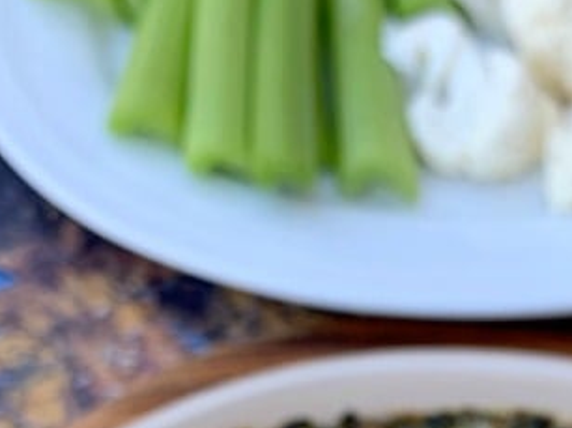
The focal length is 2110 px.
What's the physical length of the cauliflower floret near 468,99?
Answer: 53 mm
